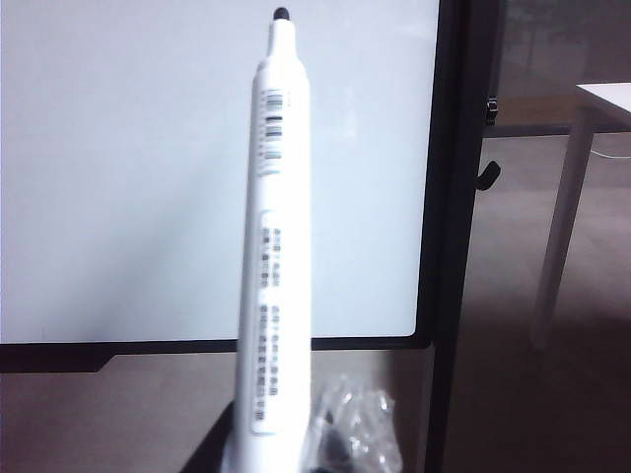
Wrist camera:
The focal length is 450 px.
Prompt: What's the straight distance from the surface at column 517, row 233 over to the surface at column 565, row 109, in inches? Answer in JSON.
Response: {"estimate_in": 61.8}

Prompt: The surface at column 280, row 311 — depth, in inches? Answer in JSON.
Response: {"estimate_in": 3.5}

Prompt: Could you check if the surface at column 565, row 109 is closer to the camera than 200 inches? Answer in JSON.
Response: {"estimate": true}

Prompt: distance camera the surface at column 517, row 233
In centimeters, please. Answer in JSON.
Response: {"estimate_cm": 195.9}

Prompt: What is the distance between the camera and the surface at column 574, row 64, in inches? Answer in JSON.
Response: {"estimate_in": 113.8}

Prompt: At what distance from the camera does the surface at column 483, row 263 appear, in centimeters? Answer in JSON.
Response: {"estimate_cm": 177.1}

